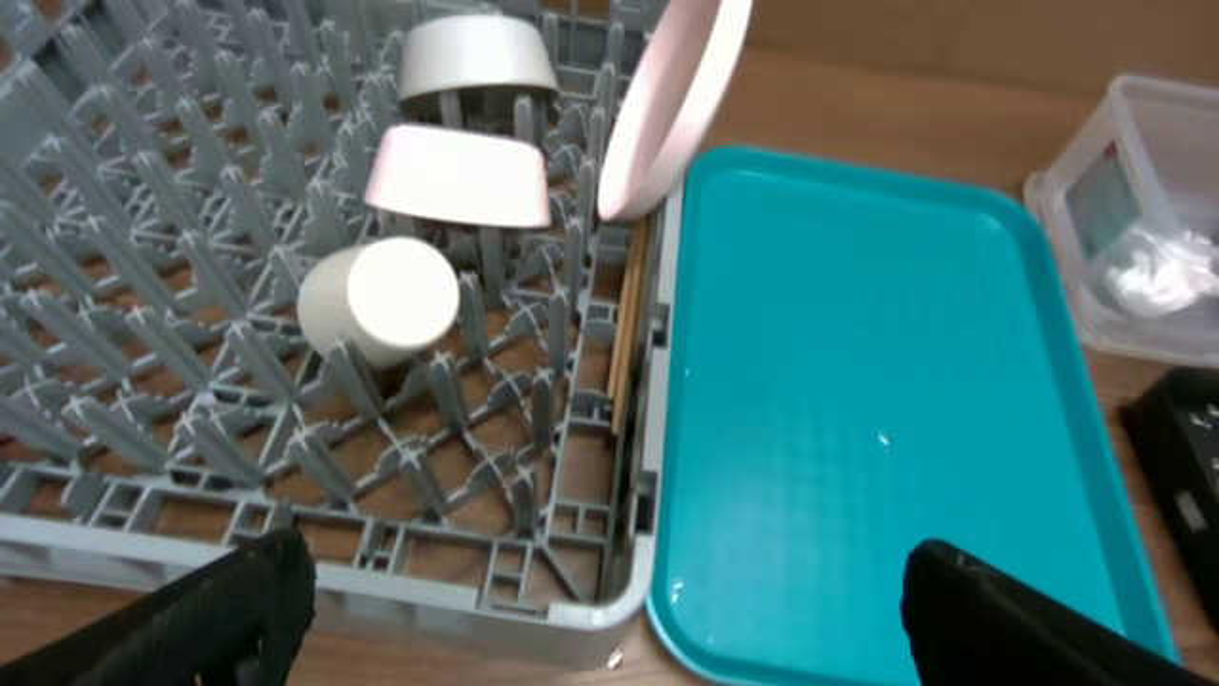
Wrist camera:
**Would the teal tray at pixel 886,425 have to move rightward in the picture to reach its centre?**
no

**Sharing only one half of the picture, right or left, which half would mostly leave out the white cup at pixel 378,296?**
right

**The white cup at pixel 378,296 sits toward which compass direction, east or west, if this photo was taken with the camera level and looking south?**
east

